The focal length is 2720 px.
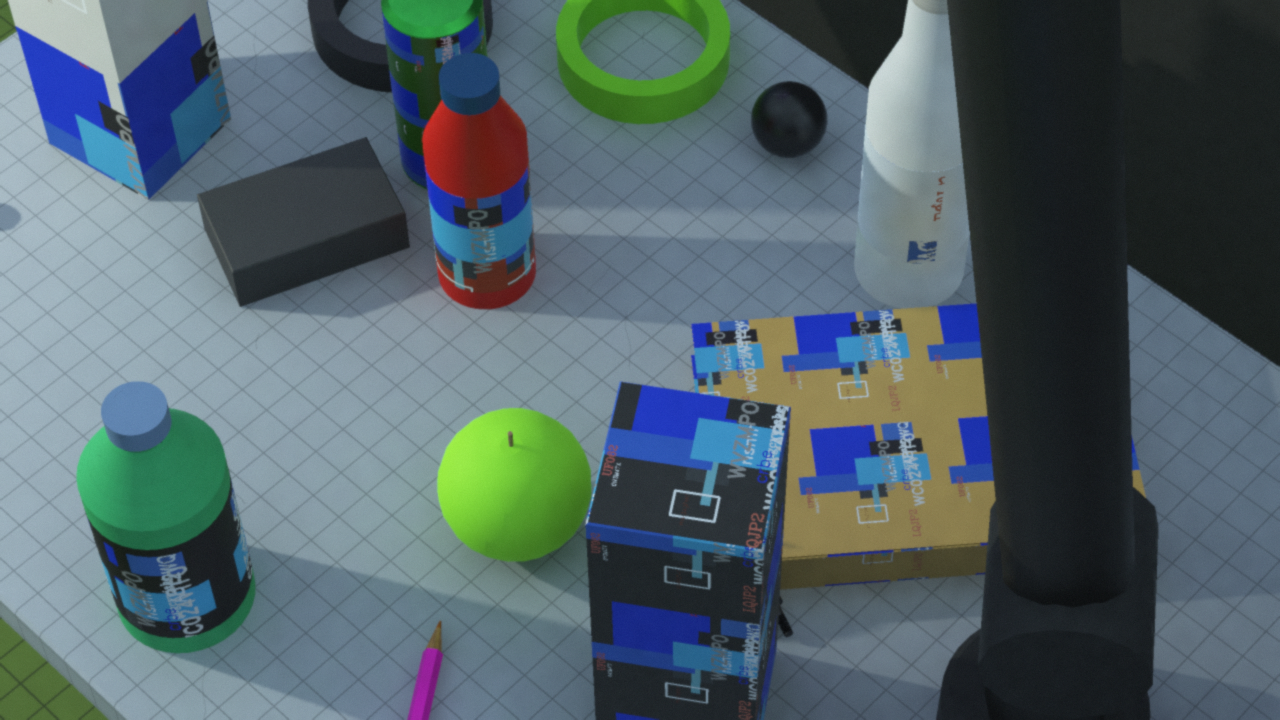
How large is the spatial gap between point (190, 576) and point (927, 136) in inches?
16.52

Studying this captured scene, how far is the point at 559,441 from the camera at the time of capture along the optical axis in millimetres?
1337

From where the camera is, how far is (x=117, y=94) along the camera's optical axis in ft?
4.737

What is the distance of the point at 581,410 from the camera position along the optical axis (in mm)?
1426

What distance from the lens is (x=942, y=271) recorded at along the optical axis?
4.730 feet

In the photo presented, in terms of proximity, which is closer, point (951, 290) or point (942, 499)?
point (942, 499)

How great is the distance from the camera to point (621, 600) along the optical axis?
3.874ft

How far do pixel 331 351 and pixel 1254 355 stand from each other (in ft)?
1.610

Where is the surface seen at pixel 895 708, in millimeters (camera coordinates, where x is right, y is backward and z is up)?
(124, -1321, -169)

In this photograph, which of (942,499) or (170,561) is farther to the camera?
(942,499)

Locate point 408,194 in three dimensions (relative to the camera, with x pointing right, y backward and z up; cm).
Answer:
(-12.9, -151.4, 9.2)

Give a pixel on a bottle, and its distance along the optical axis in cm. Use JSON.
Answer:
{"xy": [479, 188], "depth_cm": 138.3}

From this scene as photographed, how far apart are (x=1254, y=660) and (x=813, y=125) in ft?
1.253

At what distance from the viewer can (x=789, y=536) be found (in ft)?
4.413

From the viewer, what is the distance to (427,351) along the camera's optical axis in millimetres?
1450

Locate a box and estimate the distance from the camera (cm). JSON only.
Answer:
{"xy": [303, 221], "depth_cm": 146.3}

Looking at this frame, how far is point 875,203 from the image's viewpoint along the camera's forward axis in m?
1.408

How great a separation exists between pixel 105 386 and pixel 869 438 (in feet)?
1.328

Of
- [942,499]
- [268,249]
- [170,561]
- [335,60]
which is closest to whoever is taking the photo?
[170,561]
